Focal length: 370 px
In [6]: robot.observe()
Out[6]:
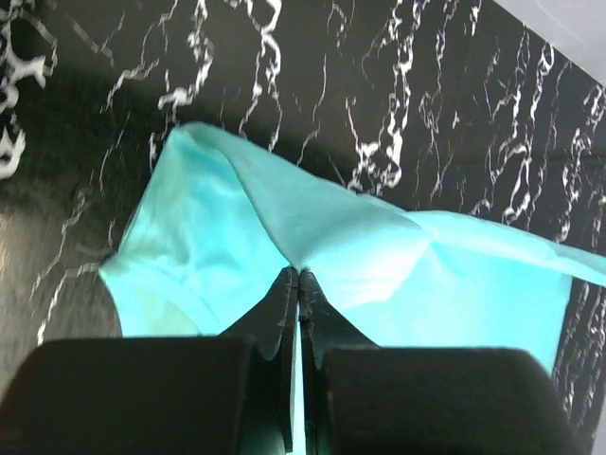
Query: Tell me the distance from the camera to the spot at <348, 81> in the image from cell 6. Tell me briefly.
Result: Estimated at 308 mm.
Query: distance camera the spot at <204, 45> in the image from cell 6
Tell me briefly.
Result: The depth is 251 mm.
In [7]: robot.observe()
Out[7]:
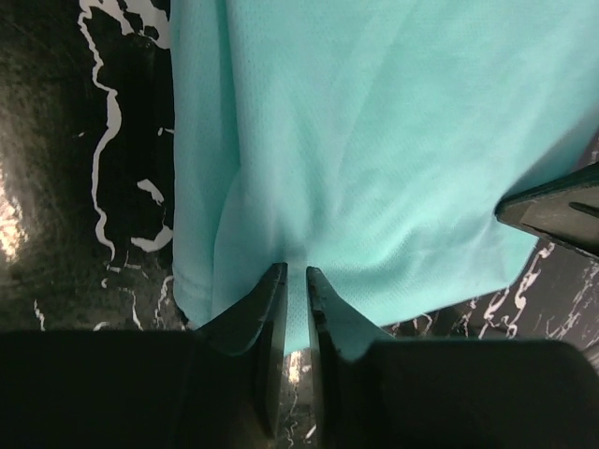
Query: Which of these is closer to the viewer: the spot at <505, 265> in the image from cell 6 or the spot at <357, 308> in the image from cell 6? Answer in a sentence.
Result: The spot at <357, 308> in the image from cell 6 is nearer.
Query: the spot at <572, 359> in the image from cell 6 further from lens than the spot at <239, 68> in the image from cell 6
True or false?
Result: true
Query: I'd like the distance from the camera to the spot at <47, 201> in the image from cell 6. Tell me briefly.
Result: 220 mm.
